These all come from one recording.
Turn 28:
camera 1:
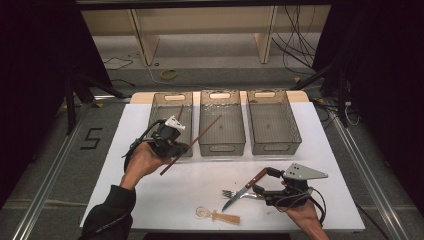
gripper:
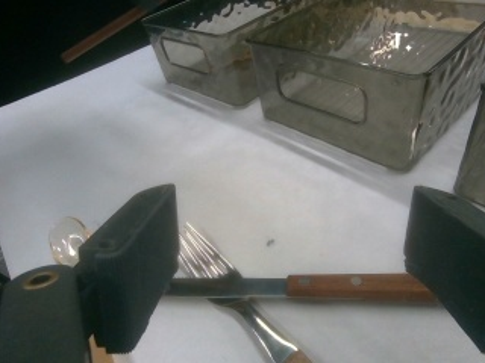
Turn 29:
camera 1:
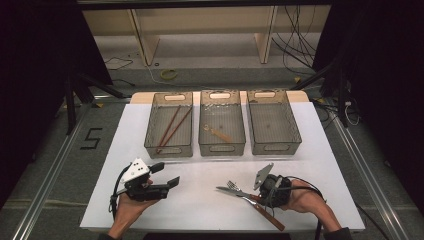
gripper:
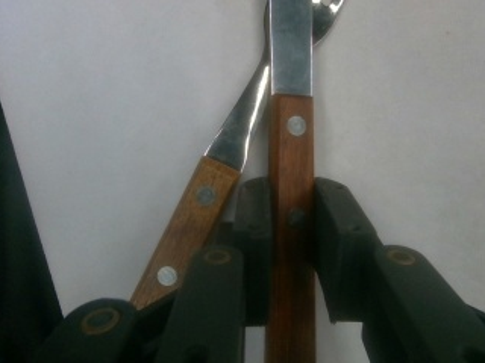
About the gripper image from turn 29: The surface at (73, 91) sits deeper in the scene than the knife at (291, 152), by 31 mm.
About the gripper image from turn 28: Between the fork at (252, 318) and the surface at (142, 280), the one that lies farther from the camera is the fork at (252, 318).
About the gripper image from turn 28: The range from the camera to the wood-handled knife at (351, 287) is 167 mm.
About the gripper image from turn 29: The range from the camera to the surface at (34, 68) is 117 mm.
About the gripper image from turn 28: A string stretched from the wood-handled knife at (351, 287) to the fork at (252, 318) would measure 54 mm.
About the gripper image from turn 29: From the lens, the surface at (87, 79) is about 116 mm away.
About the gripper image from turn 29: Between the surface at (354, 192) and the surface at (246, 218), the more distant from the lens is the surface at (354, 192).
